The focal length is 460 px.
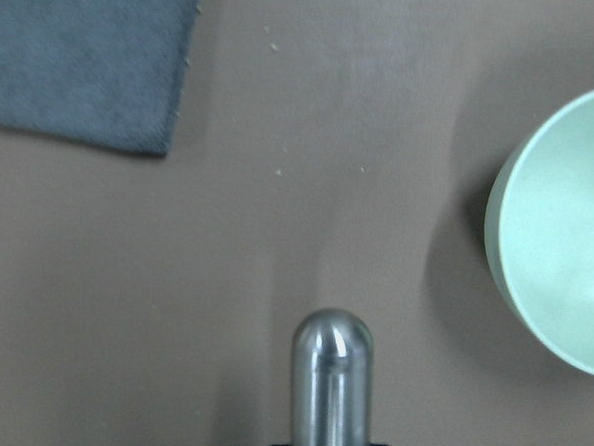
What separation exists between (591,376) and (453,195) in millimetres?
132

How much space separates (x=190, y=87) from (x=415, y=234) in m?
0.15

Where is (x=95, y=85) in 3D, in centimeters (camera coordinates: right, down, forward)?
(-10.5, -7.2, 24.0)

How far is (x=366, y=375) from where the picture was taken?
0.541ft

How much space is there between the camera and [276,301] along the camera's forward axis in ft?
0.85

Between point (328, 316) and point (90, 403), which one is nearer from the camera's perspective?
point (328, 316)

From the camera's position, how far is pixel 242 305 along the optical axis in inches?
10.19

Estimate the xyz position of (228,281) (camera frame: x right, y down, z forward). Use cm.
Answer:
(-3.8, 3.2, 25.8)

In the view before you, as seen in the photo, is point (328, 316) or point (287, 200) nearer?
point (328, 316)

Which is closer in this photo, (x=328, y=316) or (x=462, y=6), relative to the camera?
(x=328, y=316)

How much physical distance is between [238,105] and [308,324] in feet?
0.45

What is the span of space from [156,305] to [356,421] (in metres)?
0.14

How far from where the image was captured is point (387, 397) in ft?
0.87

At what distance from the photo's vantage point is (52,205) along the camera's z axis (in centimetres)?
25.1

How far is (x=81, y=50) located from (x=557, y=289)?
0.941ft

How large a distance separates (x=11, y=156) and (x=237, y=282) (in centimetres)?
14.1

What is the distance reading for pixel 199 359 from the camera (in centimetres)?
25.8

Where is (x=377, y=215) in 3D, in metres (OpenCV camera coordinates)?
(0.045, -0.004, 0.262)

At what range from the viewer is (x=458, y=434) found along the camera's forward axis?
10.55 inches

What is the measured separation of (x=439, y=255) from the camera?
0.27m

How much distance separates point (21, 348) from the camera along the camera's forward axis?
0.25 m
